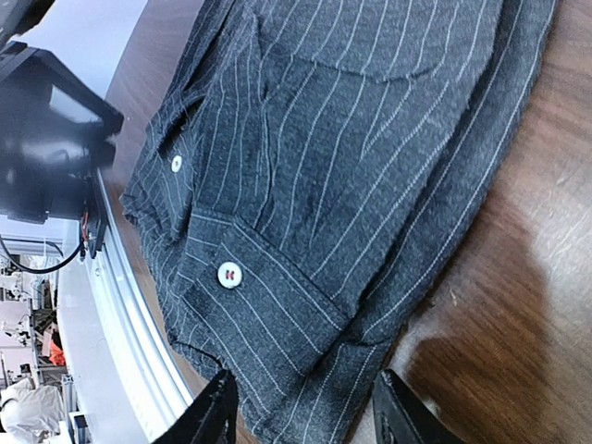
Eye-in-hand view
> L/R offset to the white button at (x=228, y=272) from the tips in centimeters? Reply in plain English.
Roughly 3.3 cm left for the white button at (x=228, y=272).
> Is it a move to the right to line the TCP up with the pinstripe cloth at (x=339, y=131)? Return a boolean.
True
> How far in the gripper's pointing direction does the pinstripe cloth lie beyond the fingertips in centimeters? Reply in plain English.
5.8 cm along the approach axis.
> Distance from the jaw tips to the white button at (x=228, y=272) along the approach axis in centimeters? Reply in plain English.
The white button at (x=228, y=272): 5.1 cm.
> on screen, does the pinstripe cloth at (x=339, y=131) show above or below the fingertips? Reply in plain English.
In the frame, the pinstripe cloth at (x=339, y=131) is above the fingertips.
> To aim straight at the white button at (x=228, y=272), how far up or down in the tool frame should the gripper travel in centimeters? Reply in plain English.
1.3 cm up in the tool frame.
